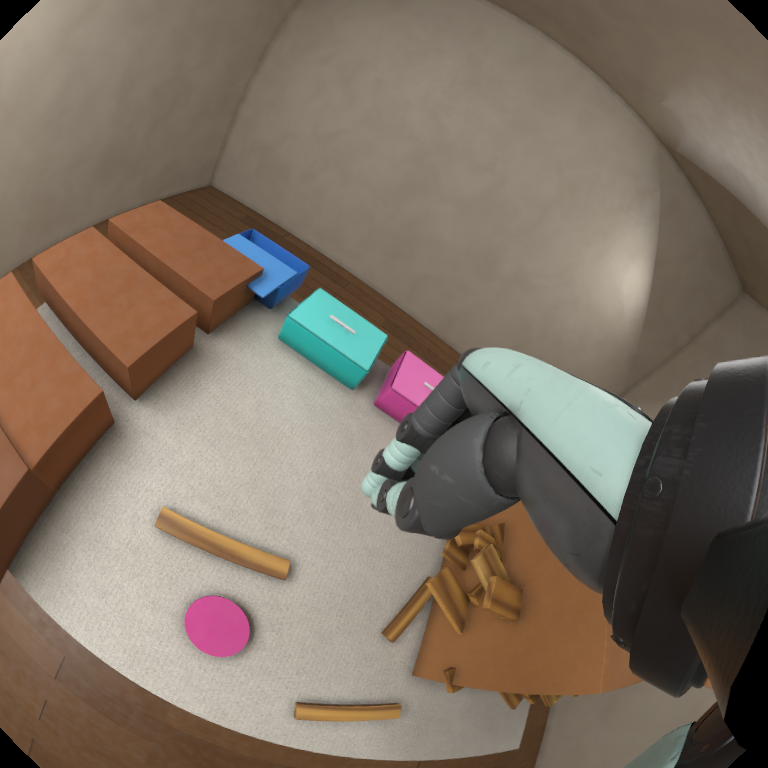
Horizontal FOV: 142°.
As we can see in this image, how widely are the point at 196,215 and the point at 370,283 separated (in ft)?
5.613

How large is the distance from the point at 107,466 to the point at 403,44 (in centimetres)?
288.1

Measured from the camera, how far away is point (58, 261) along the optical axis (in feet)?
1.403

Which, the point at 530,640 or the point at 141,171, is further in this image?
the point at 141,171

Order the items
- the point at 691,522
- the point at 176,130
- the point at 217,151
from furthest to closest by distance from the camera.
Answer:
the point at 217,151, the point at 176,130, the point at 691,522

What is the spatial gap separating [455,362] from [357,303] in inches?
40.42

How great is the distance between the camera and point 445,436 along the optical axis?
8.8 cm

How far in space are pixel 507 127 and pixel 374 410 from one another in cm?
220.8

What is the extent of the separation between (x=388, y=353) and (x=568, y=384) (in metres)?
2.262

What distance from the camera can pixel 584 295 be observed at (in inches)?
84.99

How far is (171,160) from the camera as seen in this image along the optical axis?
1.688 m

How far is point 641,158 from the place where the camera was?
1286 millimetres

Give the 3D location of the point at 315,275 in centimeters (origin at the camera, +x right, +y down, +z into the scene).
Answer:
(-56.2, -89.0, 240.1)

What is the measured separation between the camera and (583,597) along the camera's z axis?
348mm

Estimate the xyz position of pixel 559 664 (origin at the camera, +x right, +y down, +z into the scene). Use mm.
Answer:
(275, 439, 286)

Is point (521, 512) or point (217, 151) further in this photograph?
point (217, 151)

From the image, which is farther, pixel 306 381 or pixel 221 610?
pixel 306 381

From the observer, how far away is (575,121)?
1338 mm

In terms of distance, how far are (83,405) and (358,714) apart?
805mm

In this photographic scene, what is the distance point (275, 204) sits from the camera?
7.976 ft

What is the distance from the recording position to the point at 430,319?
2.778 meters

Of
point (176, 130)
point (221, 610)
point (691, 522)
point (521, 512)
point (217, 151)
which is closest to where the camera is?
point (691, 522)

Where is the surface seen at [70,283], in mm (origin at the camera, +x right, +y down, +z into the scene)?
(-739, -237, 435)
